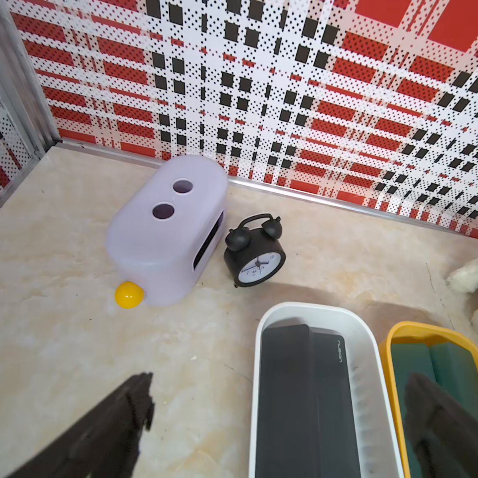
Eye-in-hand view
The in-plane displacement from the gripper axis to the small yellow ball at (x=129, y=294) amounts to 17.0 centimeters left and 11.0 centimeters down.
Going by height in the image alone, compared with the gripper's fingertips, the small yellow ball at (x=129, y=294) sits higher.
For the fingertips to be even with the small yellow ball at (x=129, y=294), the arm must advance 18.8 centimeters.
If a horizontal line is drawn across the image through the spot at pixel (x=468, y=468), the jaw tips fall above it.
